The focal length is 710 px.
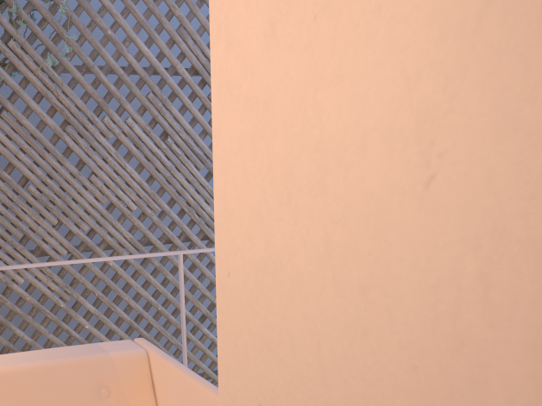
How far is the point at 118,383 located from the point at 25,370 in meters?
0.20

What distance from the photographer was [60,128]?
3.47 meters

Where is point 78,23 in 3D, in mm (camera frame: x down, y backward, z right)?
(-727, -3507, -844)

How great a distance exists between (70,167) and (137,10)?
74cm

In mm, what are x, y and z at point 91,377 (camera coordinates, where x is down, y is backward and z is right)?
(354, -1483, -386)

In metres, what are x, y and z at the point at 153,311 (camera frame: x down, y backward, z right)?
(0.73, -5.11, -0.84)

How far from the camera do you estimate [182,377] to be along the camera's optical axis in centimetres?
139

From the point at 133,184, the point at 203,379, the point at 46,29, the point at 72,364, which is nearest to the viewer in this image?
the point at 203,379

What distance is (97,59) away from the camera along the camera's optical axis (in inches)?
192

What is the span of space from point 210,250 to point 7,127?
5.26 feet

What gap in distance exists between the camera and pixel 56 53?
3.45 metres

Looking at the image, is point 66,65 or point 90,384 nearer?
point 90,384

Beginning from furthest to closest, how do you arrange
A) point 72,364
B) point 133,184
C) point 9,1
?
point 133,184 → point 9,1 → point 72,364

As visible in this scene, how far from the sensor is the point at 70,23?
140 inches

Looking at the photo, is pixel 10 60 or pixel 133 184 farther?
pixel 133 184

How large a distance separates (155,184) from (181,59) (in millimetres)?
1375

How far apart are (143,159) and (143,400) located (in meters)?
2.29

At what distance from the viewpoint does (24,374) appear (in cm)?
142

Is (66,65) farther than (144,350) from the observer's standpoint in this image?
Yes

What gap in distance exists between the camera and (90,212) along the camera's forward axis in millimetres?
3550

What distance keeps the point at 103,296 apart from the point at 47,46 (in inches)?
43.0

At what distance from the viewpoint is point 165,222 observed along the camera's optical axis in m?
5.13

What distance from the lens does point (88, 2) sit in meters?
3.60
